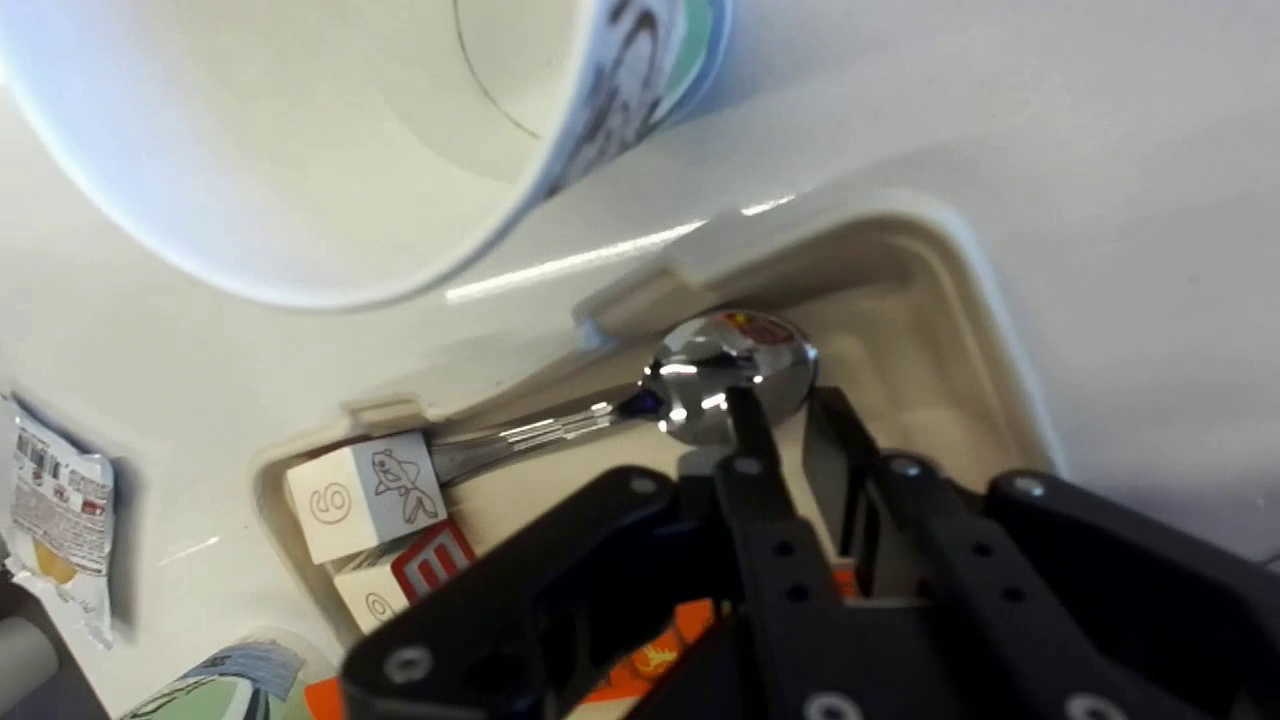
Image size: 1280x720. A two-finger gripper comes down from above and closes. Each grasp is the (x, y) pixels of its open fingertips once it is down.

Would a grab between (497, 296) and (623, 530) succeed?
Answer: No

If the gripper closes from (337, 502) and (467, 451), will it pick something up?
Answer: Yes

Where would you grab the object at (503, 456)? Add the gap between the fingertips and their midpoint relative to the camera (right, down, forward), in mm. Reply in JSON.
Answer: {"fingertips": [[365, 374], [494, 587]], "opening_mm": 81, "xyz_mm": [-68, 39, 235]}

